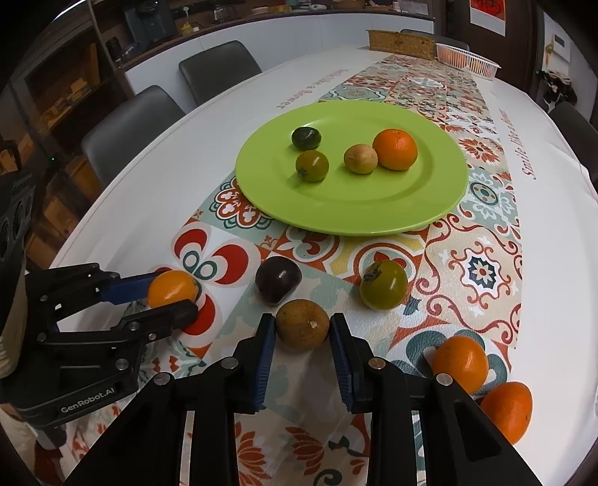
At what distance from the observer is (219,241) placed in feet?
0.585

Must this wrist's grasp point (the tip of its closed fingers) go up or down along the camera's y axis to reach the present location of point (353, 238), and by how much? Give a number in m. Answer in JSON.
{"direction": "up", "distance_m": 0.050}

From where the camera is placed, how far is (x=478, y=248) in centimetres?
13.8

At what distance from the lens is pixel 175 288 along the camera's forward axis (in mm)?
135

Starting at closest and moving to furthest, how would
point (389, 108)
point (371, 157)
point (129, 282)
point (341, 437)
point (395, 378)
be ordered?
1. point (395, 378)
2. point (341, 437)
3. point (129, 282)
4. point (371, 157)
5. point (389, 108)

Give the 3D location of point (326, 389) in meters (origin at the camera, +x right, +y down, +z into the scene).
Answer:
(0.013, 0.073, 0.112)

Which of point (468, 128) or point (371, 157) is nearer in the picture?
point (371, 157)

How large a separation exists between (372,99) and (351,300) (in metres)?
0.318

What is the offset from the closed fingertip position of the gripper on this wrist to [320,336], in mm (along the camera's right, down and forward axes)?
(7, 2, -22)

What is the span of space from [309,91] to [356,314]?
1.286 feet

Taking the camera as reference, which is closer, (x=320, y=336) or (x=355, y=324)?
(x=320, y=336)

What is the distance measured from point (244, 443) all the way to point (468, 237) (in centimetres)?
20.8

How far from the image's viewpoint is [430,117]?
0.796ft

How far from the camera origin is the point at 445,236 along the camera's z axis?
148mm

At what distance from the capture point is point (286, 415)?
0.350 feet

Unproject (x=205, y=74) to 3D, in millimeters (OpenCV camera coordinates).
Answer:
(-408, -769, 679)

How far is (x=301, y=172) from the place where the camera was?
0.577 ft

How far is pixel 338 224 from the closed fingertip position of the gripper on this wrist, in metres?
0.063

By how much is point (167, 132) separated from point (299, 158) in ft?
1.213

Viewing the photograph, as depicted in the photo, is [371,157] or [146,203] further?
[146,203]

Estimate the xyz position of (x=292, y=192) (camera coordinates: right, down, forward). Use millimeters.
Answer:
(-8, -50, 175)

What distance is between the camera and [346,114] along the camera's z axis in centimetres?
23.5

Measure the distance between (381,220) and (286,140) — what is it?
0.148 metres

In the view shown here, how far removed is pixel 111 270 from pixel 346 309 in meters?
0.244

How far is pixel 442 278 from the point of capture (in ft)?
0.433

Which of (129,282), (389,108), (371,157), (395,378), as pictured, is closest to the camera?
(395,378)

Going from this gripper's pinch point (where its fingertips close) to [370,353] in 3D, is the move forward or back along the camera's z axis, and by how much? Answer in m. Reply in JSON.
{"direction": "back", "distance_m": 0.045}
